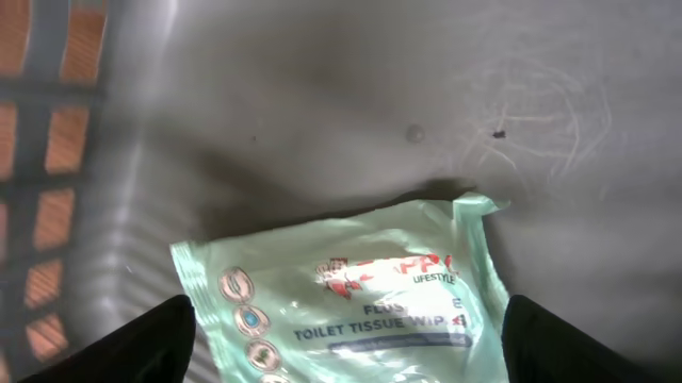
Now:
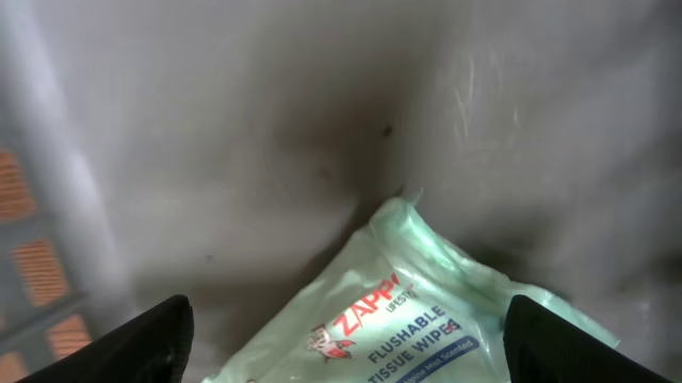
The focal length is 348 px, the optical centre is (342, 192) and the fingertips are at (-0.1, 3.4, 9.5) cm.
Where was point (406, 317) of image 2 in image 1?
[424, 293]
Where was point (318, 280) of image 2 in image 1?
[354, 219]
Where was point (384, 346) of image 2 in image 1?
[385, 305]
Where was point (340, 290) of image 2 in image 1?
[376, 240]
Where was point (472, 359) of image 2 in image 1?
[453, 352]
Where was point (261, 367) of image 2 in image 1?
[255, 263]
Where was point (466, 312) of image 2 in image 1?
[480, 316]
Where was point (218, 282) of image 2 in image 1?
[246, 165]
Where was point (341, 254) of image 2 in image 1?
[388, 210]
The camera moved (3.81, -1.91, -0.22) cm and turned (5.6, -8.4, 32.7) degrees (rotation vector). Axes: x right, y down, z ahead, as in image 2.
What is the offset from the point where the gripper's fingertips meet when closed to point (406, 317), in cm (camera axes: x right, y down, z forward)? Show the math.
Match in image 1: (424, 293)
Lens distortion: small
Without the rotation = (424, 293) rotated by (-5.6, 8.4, -32.7) degrees = (537, 255)
Disparity in x = 537 - 406 = 131 px
Pixels from centre = 537 - 342 = 195 px
Depth = (focal length · move right - pixels from centre · move ahead) / disparity = (348 · 3.81 - 195 · (-0.22)) / 131 = (1325.88 - (-42.9)) / 131 = 1368.78 / 131 = 10.4 cm
Right of the camera = (x - centre x) · depth / focal length = (406 - 342) · 10.4 / 348 = 1.9 cm
Down from the camera = (y - centre y) · depth / focal length = (317 - 192) · 10.4 / 348 = 3.7 cm
From the fingertips = (right, down, depth) - fingertips = (1.9, 3.7, 10.4) - (-0.1, 3.4, 9.5) = (2.0, 0.3, 0.9) cm
Would the fingertips close on that exact spot? maybe
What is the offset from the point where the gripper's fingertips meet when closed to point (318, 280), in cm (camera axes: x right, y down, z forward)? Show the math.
Match in image 1: (354, 219)
Lens distortion: small
Without the rotation = (354, 219) rotated by (-5.6, 8.4, -32.7) degrees = (426, 227)
Disparity in x = 426 - 318 = 108 px
Pixels from centre = 426 - 342 = 84 px
Depth = (focal length · move right - pixels from centre · move ahead) / disparity = (348 · 3.81 - 84 · (-0.22)) / 108 = (1325.88 - (-18.48)) / 108 = 1344.36 / 108 = 12.4 cm
Right of the camera = (x - centre x) · depth / focal length = (318 - 342) · 12.4 / 348 = -0.9 cm
Down from the camera = (y - centre y) · depth / focal length = (280 - 192) · 12.4 / 348 = 3.1 cm
From the fingertips = (right, down, depth) - fingertips = (-0.9, 3.1, 12.4) - (-0.1, 3.4, 9.5) = (-0.8, -0.3, 2.9) cm
Would the fingertips close on that exact spot? no
